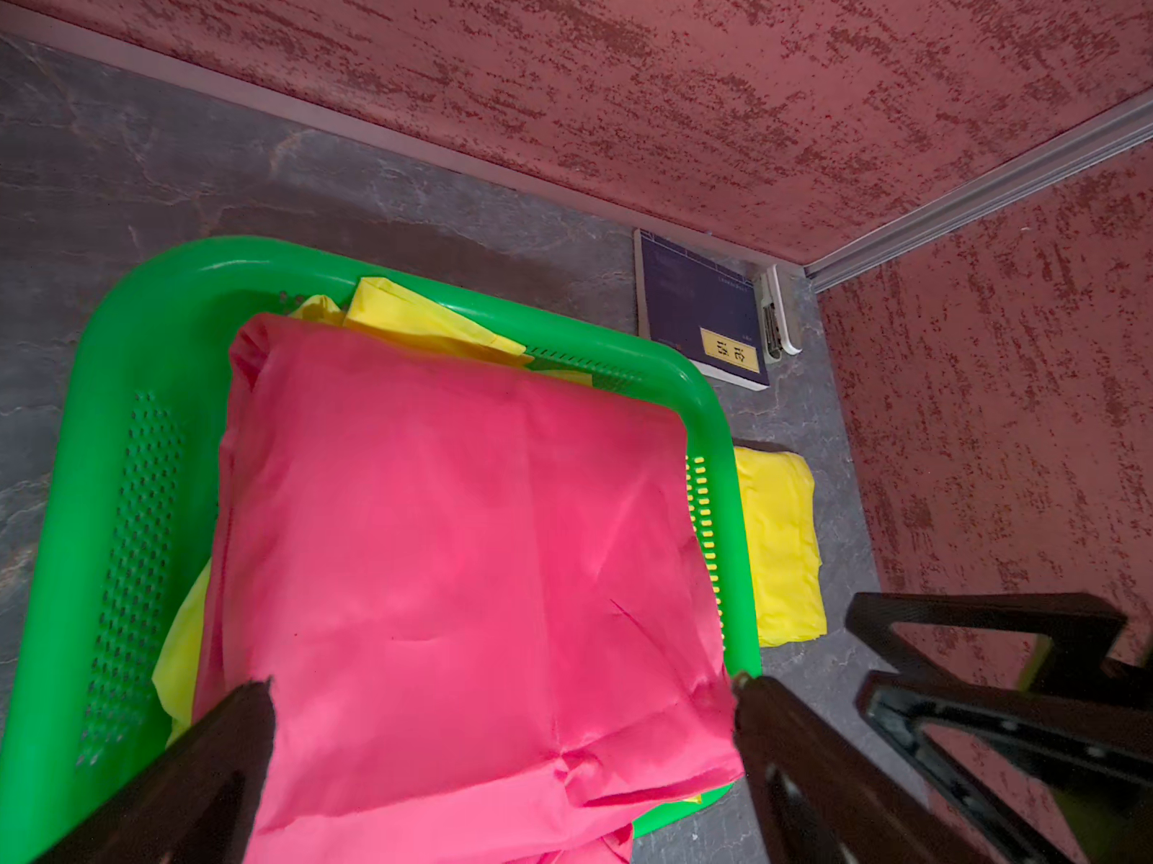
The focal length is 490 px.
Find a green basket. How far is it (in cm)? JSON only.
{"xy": [65, 523], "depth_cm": 16.6}
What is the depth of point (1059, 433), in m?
0.53
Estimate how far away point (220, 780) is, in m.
0.08
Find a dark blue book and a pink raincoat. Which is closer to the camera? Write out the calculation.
Dark blue book: pixel (700, 307), depth ≈ 52.1 cm
Pink raincoat: pixel (456, 523), depth ≈ 21.9 cm
Comparison: 21.9 < 52.1
Answer: pink raincoat
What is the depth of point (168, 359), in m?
0.21
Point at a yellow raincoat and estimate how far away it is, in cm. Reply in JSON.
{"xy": [419, 315], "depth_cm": 25.4}
